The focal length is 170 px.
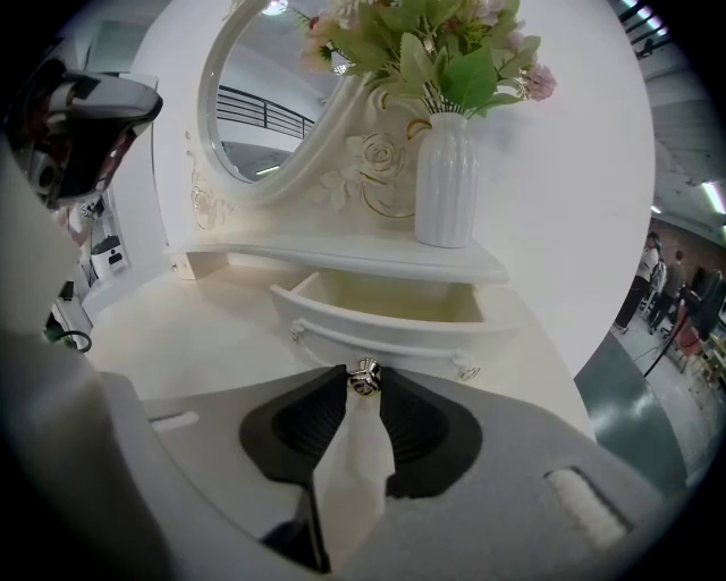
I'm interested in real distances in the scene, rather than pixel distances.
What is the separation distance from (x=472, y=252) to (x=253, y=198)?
0.38m

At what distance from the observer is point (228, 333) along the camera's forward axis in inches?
7.25

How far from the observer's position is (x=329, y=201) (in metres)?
0.25

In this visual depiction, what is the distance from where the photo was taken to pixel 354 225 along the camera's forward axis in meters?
0.25

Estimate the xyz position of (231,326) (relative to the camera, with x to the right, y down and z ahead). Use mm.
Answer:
(-177, 54, 195)

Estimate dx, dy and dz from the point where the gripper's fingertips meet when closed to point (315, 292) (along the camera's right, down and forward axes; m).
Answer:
(-0.039, -0.048, 0.057)

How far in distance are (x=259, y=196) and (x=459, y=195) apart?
1.094ft

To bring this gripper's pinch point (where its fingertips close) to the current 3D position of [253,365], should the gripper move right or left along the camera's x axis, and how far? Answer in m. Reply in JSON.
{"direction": "left", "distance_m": 0.103}

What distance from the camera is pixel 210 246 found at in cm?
23.6

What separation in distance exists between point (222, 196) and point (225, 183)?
0.04 metres

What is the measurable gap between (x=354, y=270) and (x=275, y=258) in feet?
0.33

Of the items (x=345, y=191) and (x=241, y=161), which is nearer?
(x=345, y=191)

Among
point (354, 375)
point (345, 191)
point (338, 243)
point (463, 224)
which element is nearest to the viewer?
point (354, 375)

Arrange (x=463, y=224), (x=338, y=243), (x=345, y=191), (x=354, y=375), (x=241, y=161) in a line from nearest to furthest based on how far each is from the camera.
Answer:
(x=354, y=375) → (x=463, y=224) → (x=338, y=243) → (x=345, y=191) → (x=241, y=161)

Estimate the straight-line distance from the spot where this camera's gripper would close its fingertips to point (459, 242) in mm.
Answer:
143

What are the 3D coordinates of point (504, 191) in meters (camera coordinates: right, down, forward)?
(0.187, -0.126, 0.172)

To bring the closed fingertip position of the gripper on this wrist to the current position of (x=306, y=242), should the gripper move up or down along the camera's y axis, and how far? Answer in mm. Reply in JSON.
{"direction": "up", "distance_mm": 106}

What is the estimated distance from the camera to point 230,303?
24.3 cm

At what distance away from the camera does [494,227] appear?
0.648 ft

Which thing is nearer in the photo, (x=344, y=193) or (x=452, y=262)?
(x=452, y=262)

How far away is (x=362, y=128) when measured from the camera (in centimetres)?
18.5

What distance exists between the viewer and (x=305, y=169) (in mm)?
225

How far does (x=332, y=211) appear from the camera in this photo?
25.6 centimetres

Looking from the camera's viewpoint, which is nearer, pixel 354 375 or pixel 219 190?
pixel 354 375

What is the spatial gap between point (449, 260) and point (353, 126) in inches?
8.73

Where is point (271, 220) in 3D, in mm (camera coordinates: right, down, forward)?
(-183, -132, 308)

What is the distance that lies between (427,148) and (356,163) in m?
0.12
